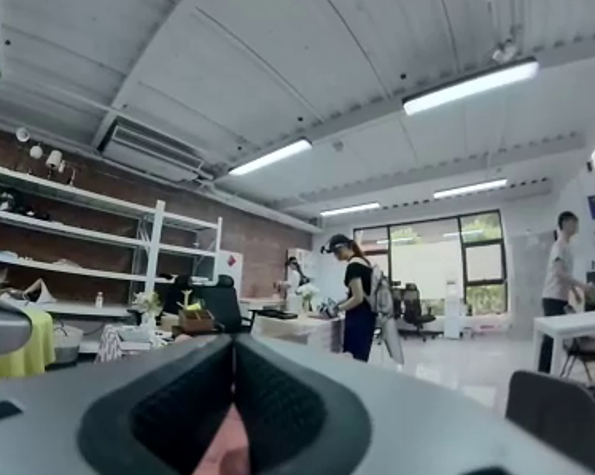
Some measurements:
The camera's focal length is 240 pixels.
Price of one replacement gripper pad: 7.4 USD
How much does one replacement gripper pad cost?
7.4 USD
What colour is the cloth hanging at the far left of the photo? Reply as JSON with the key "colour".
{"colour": "yellow-green"}
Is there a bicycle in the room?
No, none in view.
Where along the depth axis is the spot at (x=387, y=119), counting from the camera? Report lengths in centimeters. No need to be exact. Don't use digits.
two hundred thirty-four centimetres
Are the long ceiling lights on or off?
On
